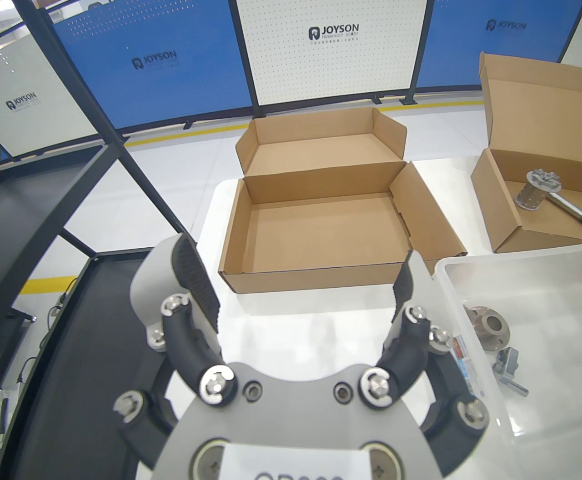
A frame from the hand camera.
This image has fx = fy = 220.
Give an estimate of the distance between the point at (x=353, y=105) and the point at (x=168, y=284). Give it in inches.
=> 91.1 in.
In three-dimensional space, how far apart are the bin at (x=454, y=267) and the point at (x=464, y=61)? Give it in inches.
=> 98.4 in.
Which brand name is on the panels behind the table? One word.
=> Joyson
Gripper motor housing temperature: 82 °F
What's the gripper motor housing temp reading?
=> 82 °F
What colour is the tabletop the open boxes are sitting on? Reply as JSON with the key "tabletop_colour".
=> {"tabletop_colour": "white"}
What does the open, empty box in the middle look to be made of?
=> It looks like it's made of brown cardboard.
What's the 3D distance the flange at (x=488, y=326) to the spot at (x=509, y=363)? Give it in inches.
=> 1.8 in.
